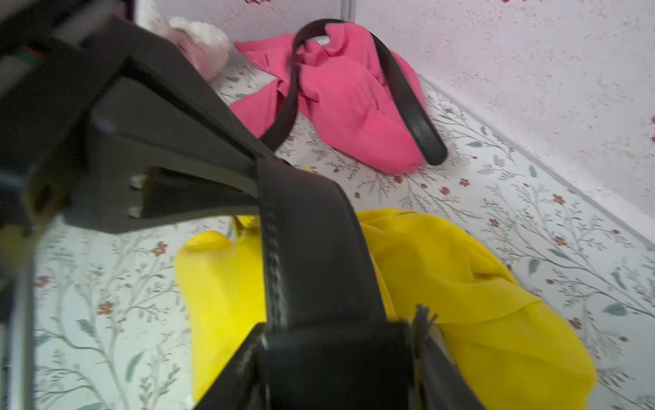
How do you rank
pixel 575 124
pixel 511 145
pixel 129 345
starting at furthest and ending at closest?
pixel 511 145 → pixel 575 124 → pixel 129 345

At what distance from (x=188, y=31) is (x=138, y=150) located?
0.516 metres

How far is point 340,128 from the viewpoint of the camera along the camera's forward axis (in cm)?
42.4

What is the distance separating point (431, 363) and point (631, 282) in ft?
1.508

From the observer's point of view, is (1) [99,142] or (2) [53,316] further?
(2) [53,316]

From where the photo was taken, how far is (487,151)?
470mm

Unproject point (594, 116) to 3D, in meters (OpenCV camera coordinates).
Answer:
(0.417, -0.128, 0.393)

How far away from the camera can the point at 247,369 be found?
7.6 centimetres

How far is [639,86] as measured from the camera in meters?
0.339

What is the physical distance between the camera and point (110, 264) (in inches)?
14.24

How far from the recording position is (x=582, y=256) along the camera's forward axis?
1.187 feet

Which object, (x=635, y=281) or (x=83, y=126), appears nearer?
(x=83, y=126)

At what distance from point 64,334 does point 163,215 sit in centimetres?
32.0

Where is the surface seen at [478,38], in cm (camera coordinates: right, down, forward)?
(29.0, -29.7, 48.6)

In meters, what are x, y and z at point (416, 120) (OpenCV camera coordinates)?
(0.137, -0.122, 0.403)

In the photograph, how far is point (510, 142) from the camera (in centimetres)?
48.5

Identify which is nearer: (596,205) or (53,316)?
(53,316)

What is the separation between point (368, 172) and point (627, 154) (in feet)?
1.276

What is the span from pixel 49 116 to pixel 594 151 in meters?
0.610

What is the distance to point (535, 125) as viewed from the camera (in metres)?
0.469

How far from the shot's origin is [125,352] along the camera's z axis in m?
0.310

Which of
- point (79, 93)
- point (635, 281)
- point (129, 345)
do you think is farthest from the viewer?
point (635, 281)

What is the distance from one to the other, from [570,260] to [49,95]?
506 millimetres
